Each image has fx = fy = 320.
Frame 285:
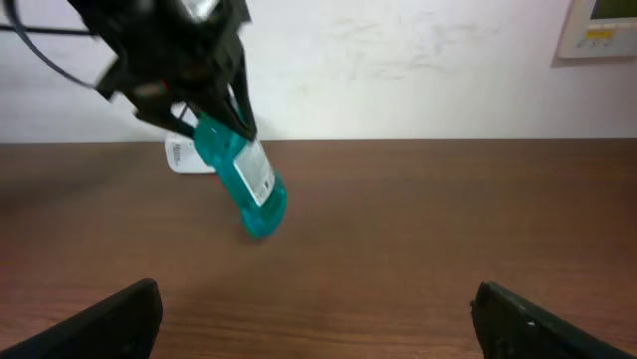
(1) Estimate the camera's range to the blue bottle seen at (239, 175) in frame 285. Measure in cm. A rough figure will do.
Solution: 29
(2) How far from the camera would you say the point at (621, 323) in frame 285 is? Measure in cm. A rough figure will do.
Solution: 26
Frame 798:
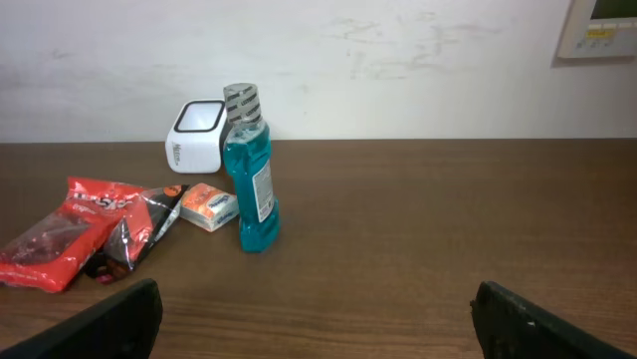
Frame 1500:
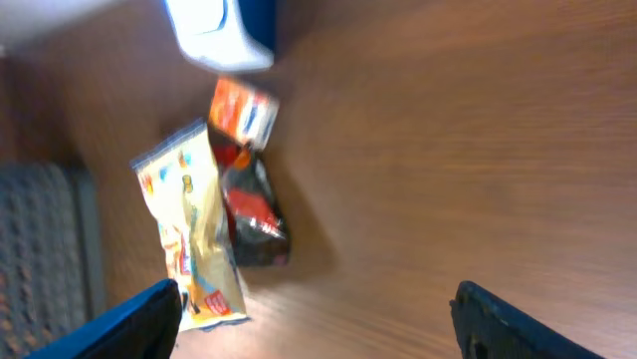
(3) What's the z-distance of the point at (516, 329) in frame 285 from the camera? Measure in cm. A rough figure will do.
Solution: 7
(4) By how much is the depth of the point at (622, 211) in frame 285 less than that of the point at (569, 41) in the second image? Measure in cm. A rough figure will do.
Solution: 12
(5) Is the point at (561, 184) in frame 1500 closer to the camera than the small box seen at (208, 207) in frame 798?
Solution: yes
